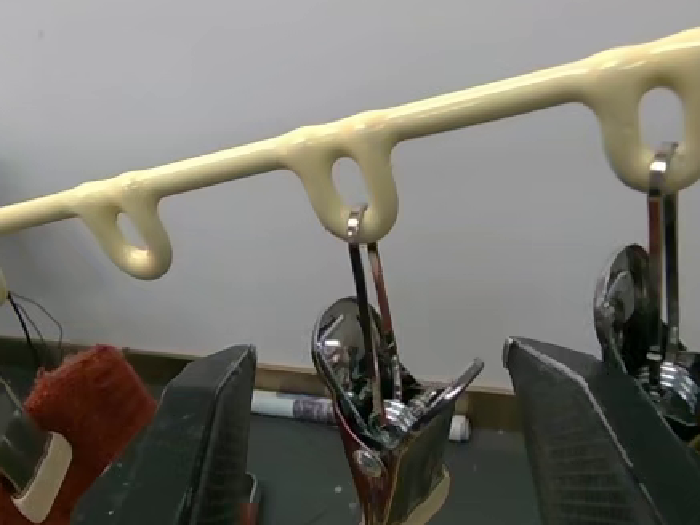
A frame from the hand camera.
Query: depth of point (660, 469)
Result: Somewhere near 6.6 cm.
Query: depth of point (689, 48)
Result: Somewhere near 10.0 cm.
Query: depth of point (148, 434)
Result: Somewhere near 7.4 cm.
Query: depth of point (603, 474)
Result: Somewhere near 7.1 cm.
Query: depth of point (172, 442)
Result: Somewhere near 7.2 cm.
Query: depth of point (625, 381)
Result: Somewhere near 8.0 cm.
